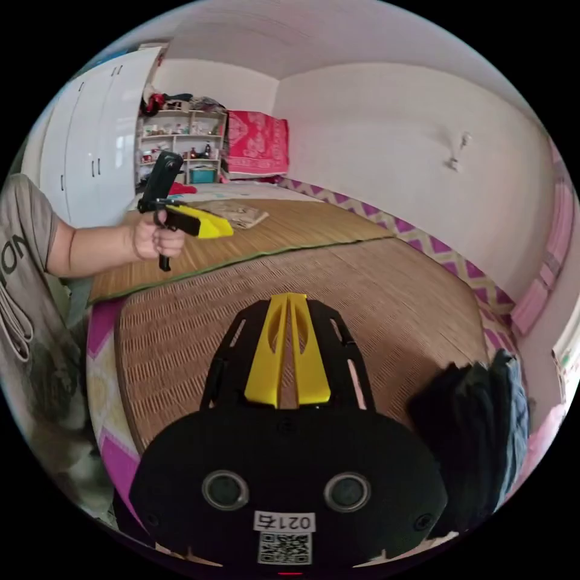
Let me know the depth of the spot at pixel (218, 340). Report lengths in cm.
42 cm.
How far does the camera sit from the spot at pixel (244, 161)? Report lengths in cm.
299 cm.
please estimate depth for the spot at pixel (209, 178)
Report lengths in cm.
319 cm.
